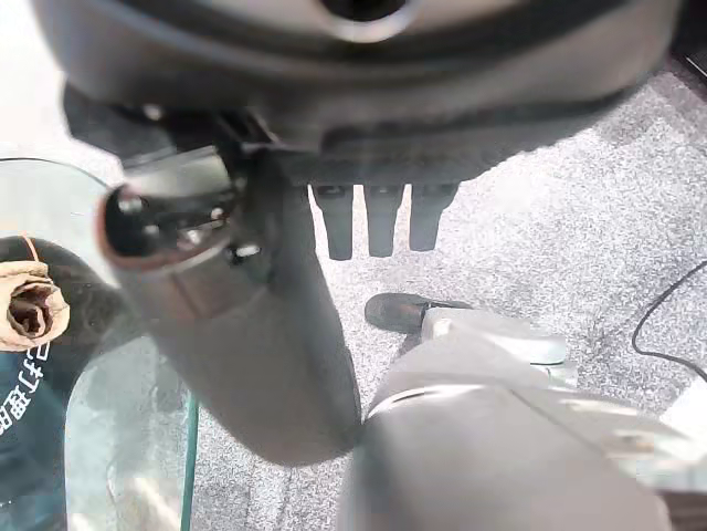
distance camera the surface at [313, 354]
I need it in inches. A rough figure will do. Number only.
Answer:
3
Estimate the distance between the camera and the surface at [122, 282]. I need it in inches. A rough figure will do. Number only.
Answer:
2
Is the surface at [315, 290] nearer to the point the photo was taken from than the surface at [447, 374]? (yes/no)
Answer:
yes
